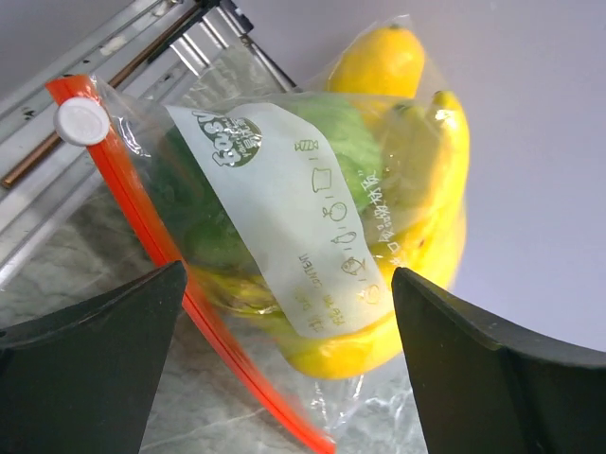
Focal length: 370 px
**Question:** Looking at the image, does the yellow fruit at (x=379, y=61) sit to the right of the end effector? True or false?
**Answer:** True.

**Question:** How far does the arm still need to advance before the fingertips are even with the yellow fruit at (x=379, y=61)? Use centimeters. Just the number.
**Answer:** 16.4

